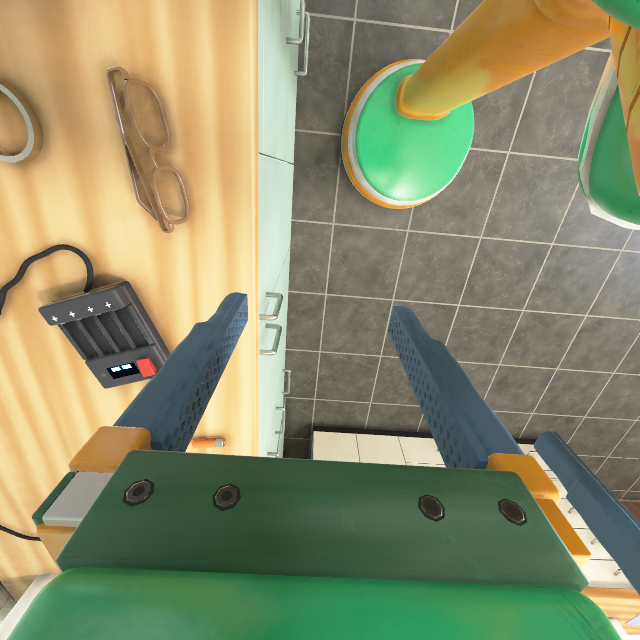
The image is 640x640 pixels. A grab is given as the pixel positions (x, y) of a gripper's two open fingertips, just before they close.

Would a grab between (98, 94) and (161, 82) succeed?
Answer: No

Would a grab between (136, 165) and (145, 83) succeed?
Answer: No

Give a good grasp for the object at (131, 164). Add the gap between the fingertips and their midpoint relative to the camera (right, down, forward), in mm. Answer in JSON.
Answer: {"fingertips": [[123, 161], [183, 158]], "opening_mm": 59, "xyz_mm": [-165, -159, 292]}

